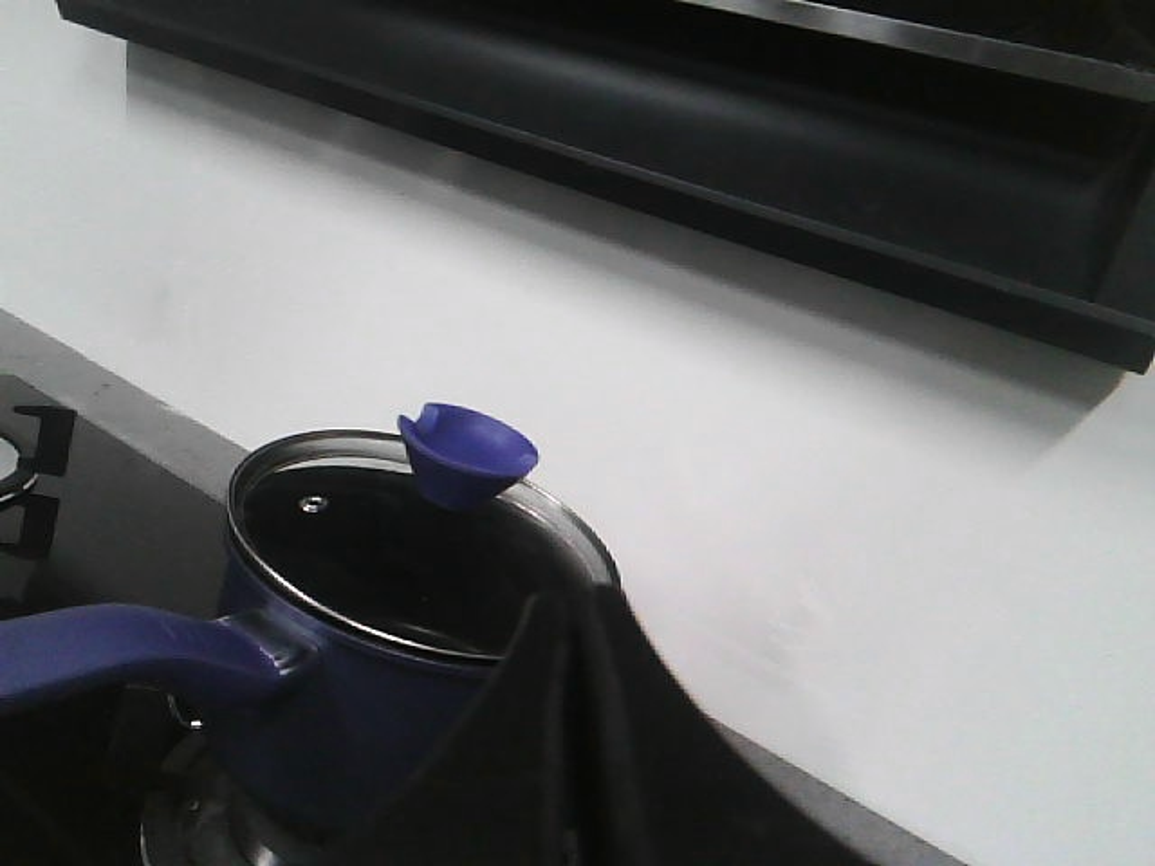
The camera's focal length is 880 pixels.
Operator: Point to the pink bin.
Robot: not visible
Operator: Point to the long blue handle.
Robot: (x=129, y=654)
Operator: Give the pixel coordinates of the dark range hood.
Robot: (x=722, y=145)
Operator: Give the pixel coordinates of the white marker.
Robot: not found
